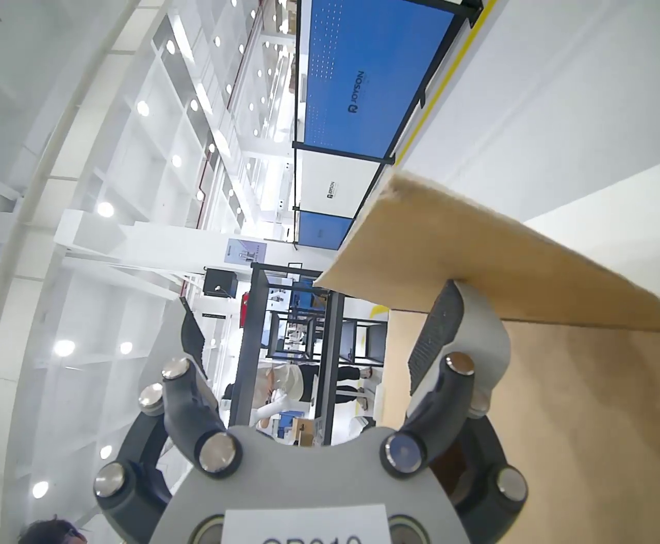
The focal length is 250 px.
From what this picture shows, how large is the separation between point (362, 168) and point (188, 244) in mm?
2645

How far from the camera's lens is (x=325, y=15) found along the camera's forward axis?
152.1cm

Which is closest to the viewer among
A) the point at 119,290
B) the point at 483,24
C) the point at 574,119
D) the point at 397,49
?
the point at 574,119

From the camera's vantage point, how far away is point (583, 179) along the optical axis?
0.770 m

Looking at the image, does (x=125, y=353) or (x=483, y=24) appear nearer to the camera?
(x=483, y=24)

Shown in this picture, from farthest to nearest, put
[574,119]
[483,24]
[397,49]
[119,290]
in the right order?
[119,290] → [397,49] → [483,24] → [574,119]

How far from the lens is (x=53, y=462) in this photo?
10.790 ft

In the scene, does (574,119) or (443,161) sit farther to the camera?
(443,161)

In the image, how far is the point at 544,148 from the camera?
3.058 ft

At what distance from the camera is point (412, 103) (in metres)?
2.087

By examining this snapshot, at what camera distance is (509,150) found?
1121mm

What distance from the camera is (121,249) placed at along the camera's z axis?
3560 millimetres

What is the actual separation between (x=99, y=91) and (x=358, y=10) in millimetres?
3571

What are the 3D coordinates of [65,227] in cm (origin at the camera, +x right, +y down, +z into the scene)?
(-314.9, -61.1, 290.5)

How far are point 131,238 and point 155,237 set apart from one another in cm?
35.4

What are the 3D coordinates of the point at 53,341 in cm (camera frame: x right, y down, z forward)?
(-378.9, 90.0, 335.3)

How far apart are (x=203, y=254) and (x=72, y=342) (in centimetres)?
239.4

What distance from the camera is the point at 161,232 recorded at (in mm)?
3607

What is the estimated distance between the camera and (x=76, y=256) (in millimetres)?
3503

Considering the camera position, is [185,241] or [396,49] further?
[185,241]

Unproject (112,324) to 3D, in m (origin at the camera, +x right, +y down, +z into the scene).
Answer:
(-3.678, 0.835, 4.305)

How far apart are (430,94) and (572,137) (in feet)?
5.221

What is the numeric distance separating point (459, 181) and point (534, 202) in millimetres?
628
